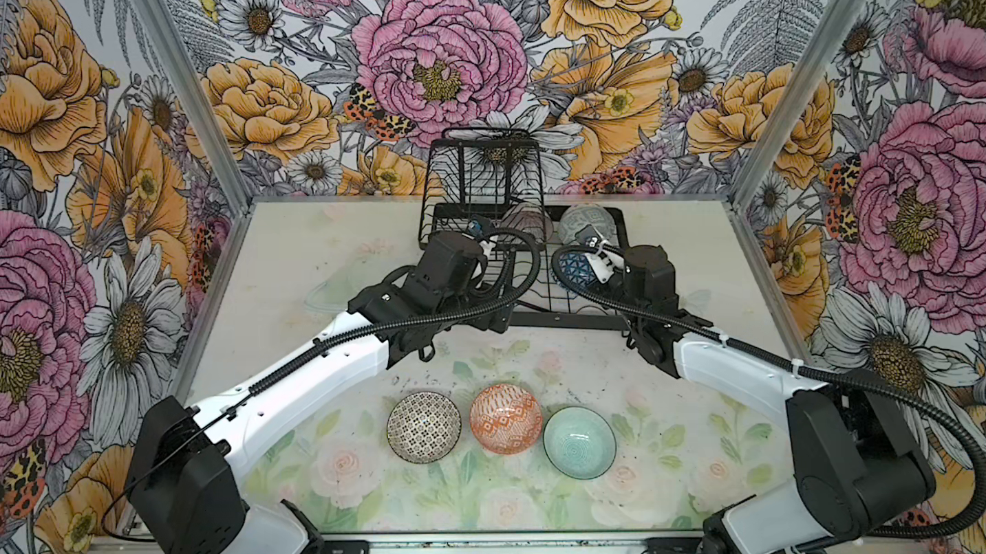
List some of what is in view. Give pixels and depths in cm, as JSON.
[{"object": "orange patterned bowl", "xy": [506, 418], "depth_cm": 89.2}, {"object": "brown lattice pattern bowl", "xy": [424, 427], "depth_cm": 87.9}, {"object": "teal striped bowl", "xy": [579, 442], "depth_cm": 86.5}]
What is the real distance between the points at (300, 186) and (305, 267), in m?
0.240
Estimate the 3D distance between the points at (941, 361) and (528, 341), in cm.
61.9
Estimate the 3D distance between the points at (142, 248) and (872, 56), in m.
1.282
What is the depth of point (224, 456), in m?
0.414
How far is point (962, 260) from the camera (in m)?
0.718
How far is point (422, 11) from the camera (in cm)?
93.8
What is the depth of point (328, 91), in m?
1.059
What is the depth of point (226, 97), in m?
1.064
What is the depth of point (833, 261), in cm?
97.2
